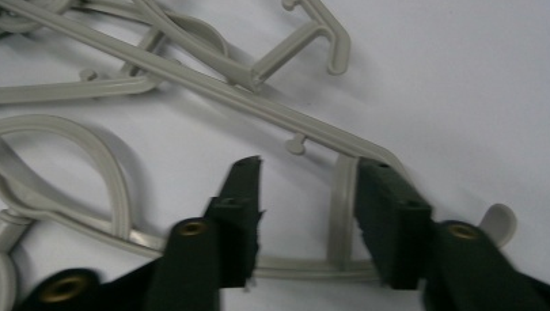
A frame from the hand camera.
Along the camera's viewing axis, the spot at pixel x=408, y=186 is 3.2 in out.
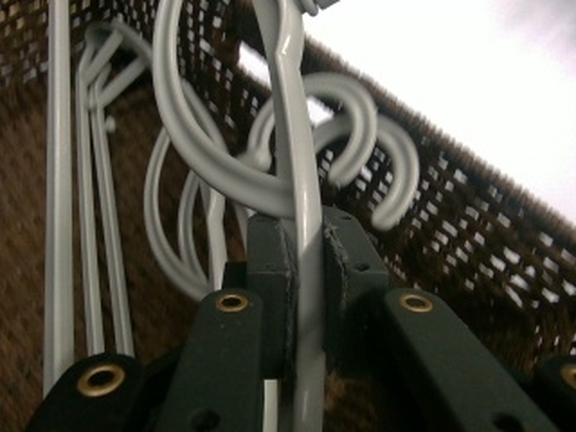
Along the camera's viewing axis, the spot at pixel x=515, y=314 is 8.5 in out.
